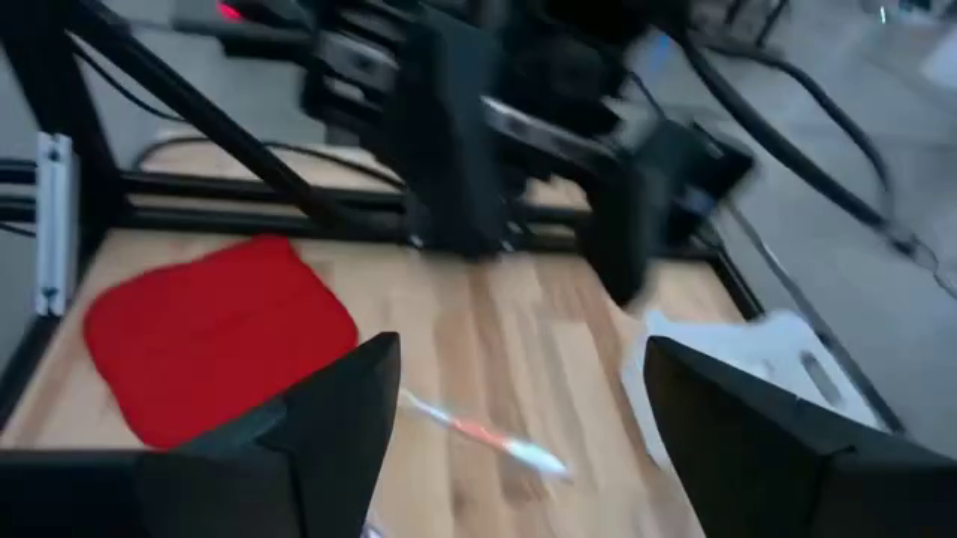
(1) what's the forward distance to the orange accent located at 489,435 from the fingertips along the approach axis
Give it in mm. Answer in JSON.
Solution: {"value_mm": 250}
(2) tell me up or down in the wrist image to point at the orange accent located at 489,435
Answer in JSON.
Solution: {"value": "down"}
